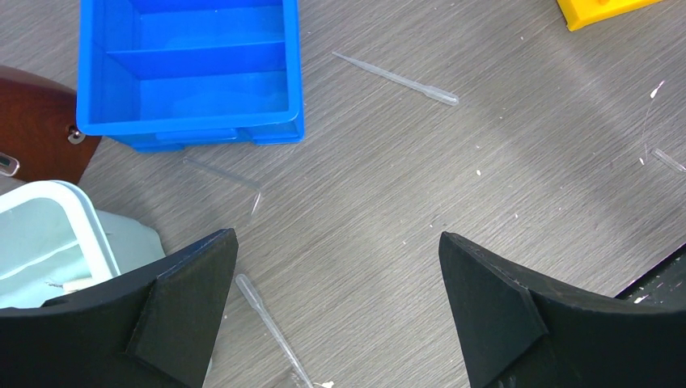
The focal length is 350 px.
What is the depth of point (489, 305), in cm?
10.0
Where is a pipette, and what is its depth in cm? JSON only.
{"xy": [432, 92], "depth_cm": 39.7}
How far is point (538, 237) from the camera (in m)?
0.38
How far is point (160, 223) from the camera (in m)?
0.38
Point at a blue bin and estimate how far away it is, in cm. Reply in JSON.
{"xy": [192, 77], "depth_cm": 39.6}
